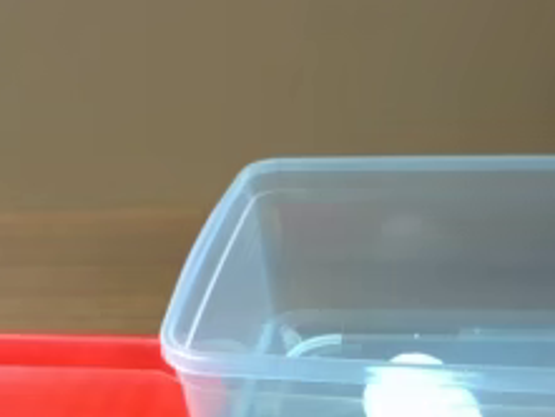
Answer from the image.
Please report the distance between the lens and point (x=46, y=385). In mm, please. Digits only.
428
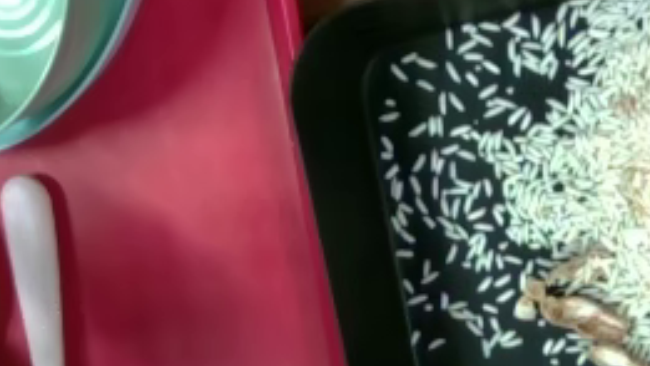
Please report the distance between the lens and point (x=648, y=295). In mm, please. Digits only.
242
